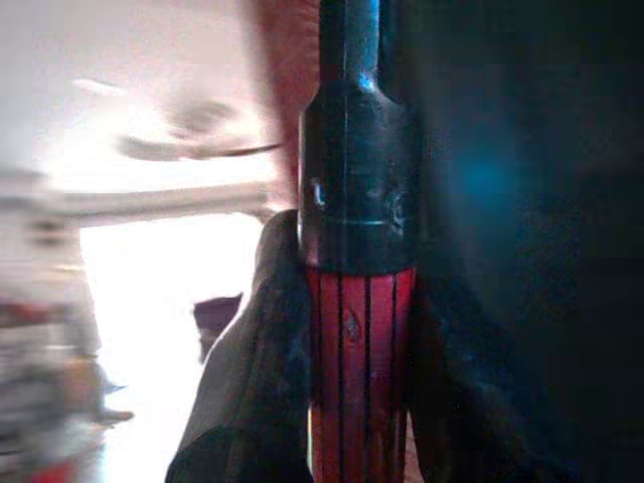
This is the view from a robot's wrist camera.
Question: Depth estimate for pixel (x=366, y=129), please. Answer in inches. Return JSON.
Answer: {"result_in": 2.6}

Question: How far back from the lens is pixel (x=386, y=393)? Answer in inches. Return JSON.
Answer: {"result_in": 3.0}

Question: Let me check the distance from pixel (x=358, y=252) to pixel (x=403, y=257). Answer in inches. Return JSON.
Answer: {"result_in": 0.3}

